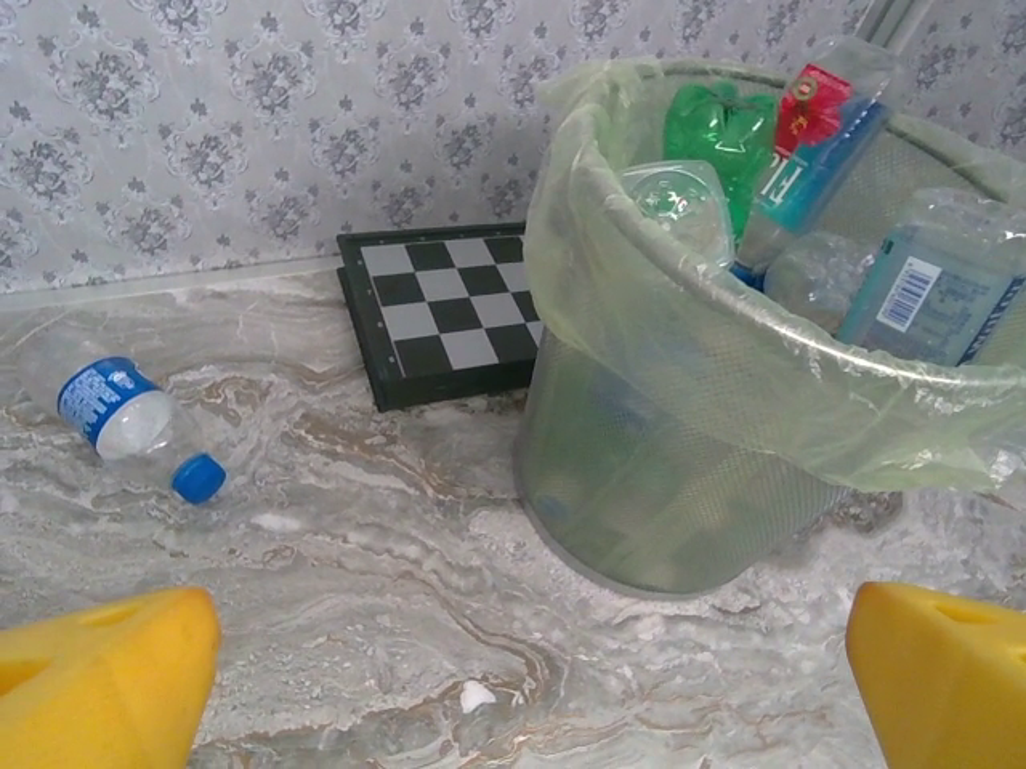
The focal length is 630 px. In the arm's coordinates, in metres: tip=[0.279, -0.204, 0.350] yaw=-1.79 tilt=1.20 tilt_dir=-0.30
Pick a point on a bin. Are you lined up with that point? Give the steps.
Bin: at (699, 423)
Going straight down, the gripper lands: below the image
Error right in the image ≈ 0.106 m
Error up in the image ≈ 0.149 m
Image right, in the arm's axes = (cos(yaw), sin(yaw)) = (cos(-1.79), sin(-1.79)) = (-0.217, -0.976)
Image up, in the arm's axes = (-sin(yaw), cos(yaw)) = (0.976, -0.217)
Move = error right × image right + error up × image up = 0.106 × (-0.217, -0.976) + 0.149 × (0.976, -0.217) = (0.122, -0.136) m
Target = tip + move = (0.279, -0.204) + (0.122, -0.136) = (0.401, -0.340) m
Distance to move = √(0.122² + (-0.136)²) = 0.183 m
Lined up (within 0.02 m)? 0.183 ≥ 0.02, so no
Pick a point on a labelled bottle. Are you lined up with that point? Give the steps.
Labelled bottle: at (133, 423)
Going straight down, the gripper lands: below the image
Error right in the image ≈ -0.206 m
Error up in the image ≈ 0.221 m
Image right, in the arm's axes = (cos(yaw), sin(yaw)) = (cos(-1.79), sin(-1.79)) = (-0.217, -0.976)
Image up, in the arm's axes = (-sin(yaw), cos(yaw)) = (0.976, -0.217)
Move = error right × image right + error up × image up = -0.206 × (-0.217, -0.976) + 0.221 × (0.976, -0.217) = (0.260, 0.153) m
Target = tip + move = (0.279, -0.204) + (0.260, 0.153) = (0.539, -0.051) m
Distance to move = √(0.260² + 0.153²) = 0.302 m
Lined up (within 0.02 m)? 0.302 ≥ 0.02, so no
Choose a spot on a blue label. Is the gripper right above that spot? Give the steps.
Blue label: at (105, 385)
Going straight down, the gripper lands: below the image
Error right in the image ≈ -0.230 m
Error up in the image ≈ 0.242 m
Image right, in the arm's axes = (cos(yaw), sin(yaw)) = (cos(-1.79), sin(-1.79)) = (-0.217, -0.976)
Image up, in the arm's axes = (-sin(yaw), cos(yaw)) = (0.976, -0.217)
Move = error right × image right + error up × image up = -0.230 × (-0.217, -0.976) + 0.242 × (0.976, -0.217) = (0.286, 0.172) m
Target = tip + move = (0.279, -0.204) + (0.286, 0.172) = (0.565, -0.032) m
Distance to move = √(0.286² + 0.172²) = 0.334 m
Lined up (within 0.02 m)? 0.334 ≥ 0.02, so no
